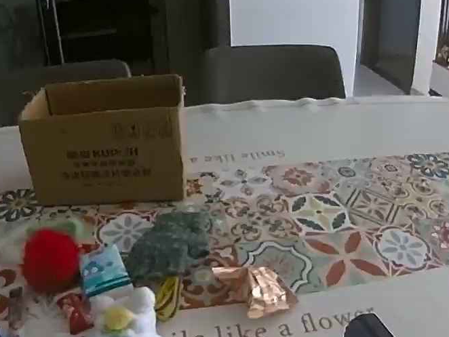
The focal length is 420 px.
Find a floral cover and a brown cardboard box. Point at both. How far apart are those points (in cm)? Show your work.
Floral cover: at (352, 220), depth ≈ 55.6 cm
Brown cardboard box: at (95, 140), depth ≈ 56.4 cm
Difference in the image plane ≈ 37.6 cm
Depth difference = 56.4 − 55.6 = 0.8 cm
Total distance = √(difference in the image plane² + depth difference²) = √(37.6² + 0.8²) = 37.6 cm
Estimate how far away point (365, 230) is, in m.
0.53
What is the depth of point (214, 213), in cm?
59.5
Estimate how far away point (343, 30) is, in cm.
162.8
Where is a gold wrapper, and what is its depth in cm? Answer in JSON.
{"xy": [261, 287], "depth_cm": 43.1}
